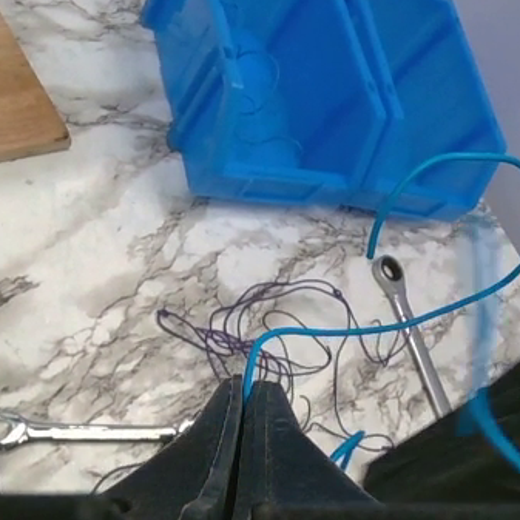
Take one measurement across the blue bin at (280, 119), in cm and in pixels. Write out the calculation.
Real size ≈ 18.2 cm
Edge pixels: (162, 74), (369, 74)
Size in the image = 369 − 162 = 207 px
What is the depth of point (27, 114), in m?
0.444
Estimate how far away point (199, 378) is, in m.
0.451
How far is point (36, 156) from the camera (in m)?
0.450
